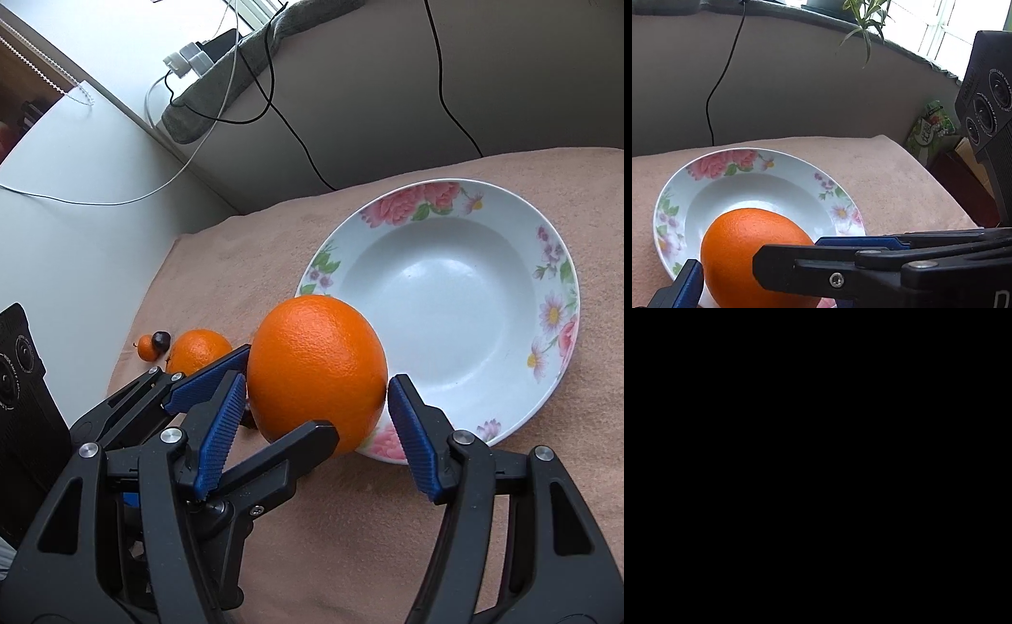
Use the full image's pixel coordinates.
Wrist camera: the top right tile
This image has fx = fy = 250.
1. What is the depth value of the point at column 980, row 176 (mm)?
703 mm.
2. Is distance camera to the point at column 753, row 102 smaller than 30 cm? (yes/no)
No.
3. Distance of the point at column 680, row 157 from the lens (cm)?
26 cm.
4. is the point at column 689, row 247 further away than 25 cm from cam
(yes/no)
No.
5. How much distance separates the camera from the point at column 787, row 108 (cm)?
50 cm.
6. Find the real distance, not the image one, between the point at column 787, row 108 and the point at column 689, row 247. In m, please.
0.38 m.
